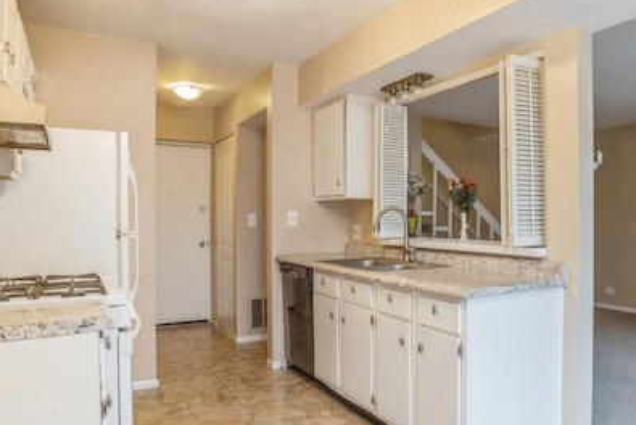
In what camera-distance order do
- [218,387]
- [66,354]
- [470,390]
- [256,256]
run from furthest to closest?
[256,256], [218,387], [470,390], [66,354]

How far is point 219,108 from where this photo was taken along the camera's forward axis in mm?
5984

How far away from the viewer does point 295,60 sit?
426cm

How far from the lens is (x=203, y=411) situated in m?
3.25

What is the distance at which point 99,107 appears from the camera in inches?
152

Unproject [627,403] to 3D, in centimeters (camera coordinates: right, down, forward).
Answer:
(206, 127, 307)

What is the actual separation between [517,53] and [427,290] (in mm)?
1368

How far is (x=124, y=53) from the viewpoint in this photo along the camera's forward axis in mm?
3942

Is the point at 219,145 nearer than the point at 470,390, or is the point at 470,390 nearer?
the point at 470,390

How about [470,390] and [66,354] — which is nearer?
[66,354]

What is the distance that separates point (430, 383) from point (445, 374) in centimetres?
13

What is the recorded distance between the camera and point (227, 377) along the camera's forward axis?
3.95m

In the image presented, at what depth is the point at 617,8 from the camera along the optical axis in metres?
2.17

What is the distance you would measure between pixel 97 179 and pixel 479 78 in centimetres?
220

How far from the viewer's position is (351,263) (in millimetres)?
3628

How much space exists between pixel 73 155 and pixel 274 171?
1656mm

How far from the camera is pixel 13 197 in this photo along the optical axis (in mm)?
2752

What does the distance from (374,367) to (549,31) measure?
200cm

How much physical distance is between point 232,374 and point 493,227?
2.34 meters

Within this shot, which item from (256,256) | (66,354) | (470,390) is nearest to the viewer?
(66,354)

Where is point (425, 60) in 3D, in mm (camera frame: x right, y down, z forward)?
(656, -900, 3071)

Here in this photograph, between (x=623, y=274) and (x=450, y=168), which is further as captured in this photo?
(x=623, y=274)

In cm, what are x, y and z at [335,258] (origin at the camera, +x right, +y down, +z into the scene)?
(16, 38, 410)
